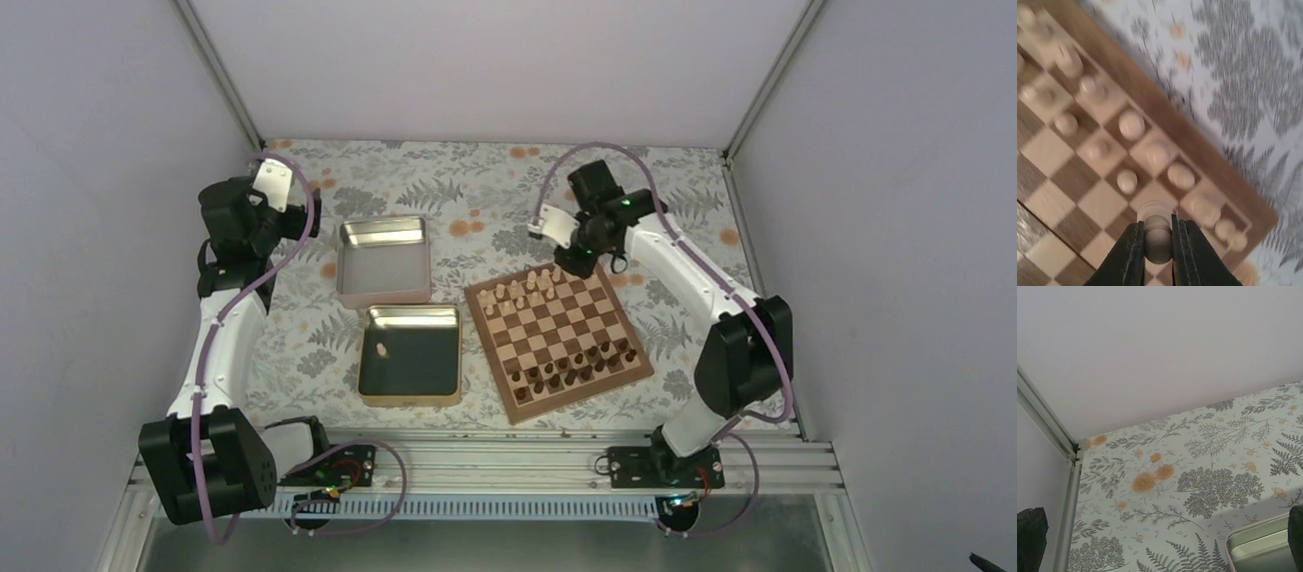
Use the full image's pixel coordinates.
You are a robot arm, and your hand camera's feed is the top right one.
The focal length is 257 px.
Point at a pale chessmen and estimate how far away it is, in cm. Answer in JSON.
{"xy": [1181, 176], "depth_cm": 21.0}
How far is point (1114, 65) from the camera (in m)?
0.21
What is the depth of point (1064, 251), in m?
0.21
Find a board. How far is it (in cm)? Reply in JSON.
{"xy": [1195, 158], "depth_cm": 22.0}
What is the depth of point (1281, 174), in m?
0.26
